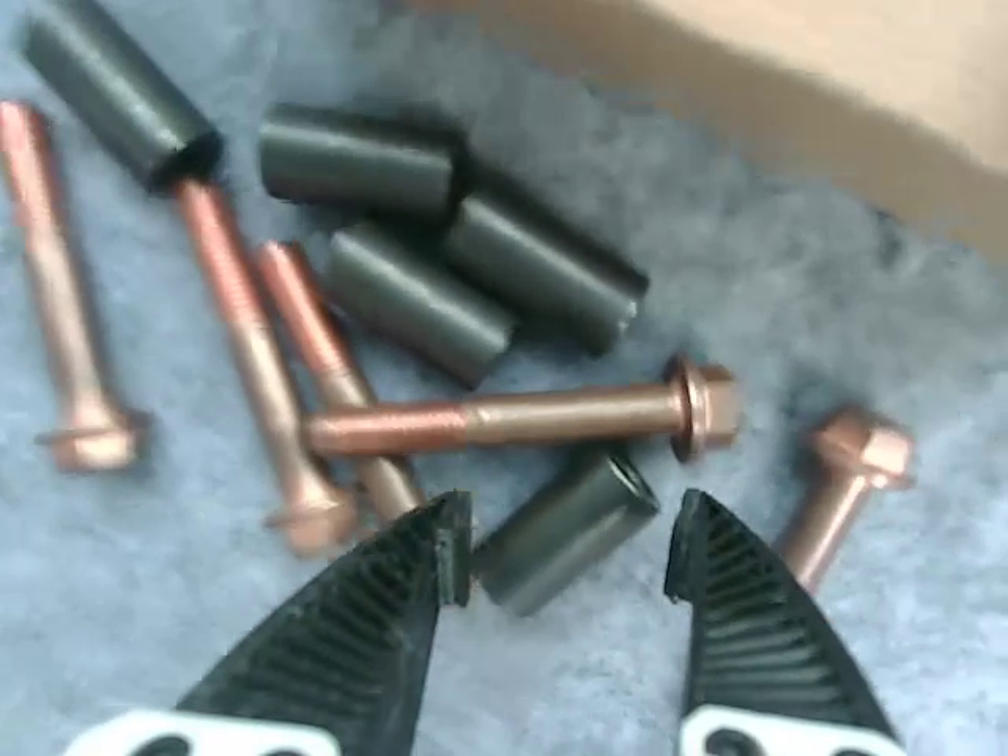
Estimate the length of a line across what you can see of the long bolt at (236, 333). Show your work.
True size ≈ 7.5 cm
Edge pixels: (176, 188), (327, 548)
Size in the image = √((327 − 176)² + (548 − 188)²) = 390 px
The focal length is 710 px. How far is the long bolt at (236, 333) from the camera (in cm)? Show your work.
Depth = focal length × true size / size in the image = 710 × 7.5 / 390 = 13.7 cm
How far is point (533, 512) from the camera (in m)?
0.130
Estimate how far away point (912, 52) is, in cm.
12.1
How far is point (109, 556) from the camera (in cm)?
15.5
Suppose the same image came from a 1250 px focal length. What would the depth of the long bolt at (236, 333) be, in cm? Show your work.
Depth = focal length × true size / size in the image = 1250 × 7.5 / 390 = 24.0 cm
